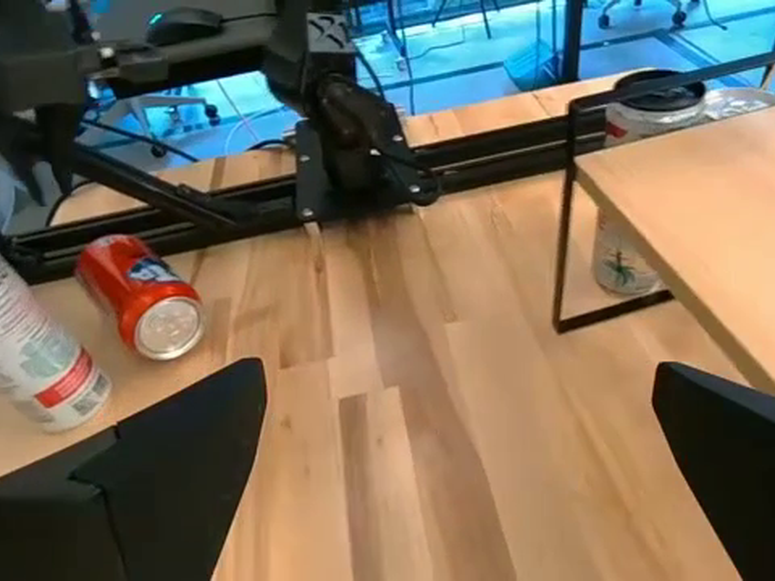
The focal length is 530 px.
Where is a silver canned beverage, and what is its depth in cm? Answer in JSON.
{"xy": [656, 113], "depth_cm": 30.9}
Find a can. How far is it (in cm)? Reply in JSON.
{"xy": [131, 283], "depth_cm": 39.9}
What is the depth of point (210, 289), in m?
0.487
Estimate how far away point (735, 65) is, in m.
0.294
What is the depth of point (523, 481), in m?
0.319
